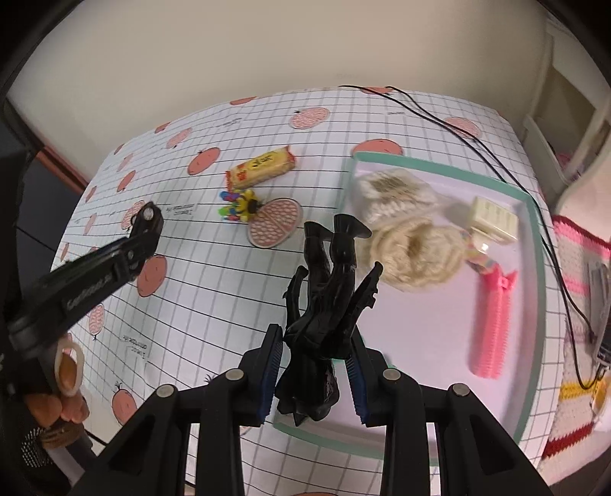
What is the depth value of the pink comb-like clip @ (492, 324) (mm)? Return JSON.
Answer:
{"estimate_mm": 161}
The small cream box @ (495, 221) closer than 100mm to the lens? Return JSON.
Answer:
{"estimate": false}
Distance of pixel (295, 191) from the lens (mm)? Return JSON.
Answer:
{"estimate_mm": 284}
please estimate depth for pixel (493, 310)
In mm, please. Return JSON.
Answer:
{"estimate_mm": 164}
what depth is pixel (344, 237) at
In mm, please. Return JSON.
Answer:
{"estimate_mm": 111}
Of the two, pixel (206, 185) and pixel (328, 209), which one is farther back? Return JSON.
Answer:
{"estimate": "pixel (206, 185)"}
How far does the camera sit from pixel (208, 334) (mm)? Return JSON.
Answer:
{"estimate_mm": 238}
